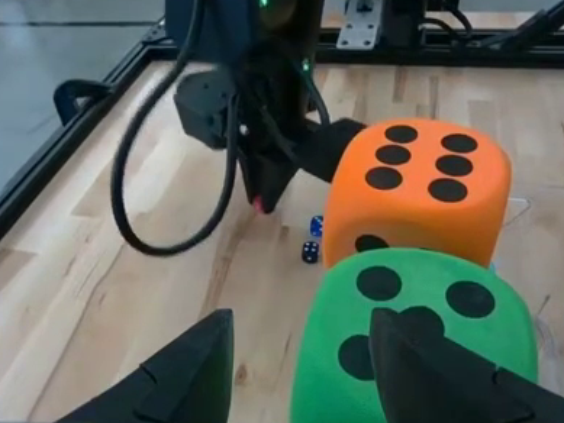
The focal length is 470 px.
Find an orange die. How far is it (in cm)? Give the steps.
Pixel: (421, 181)
Endpoints: (329, 192), (508, 192)
Apparent size = 508 - 329 = 179 px
Actual size ~ 7.9 cm
Depth = focal length * actual size / apparent size = 470 * 7.9 / 179 = 20.7 cm
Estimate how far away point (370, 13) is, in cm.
66.6
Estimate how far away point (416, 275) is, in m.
0.163
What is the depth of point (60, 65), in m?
2.992
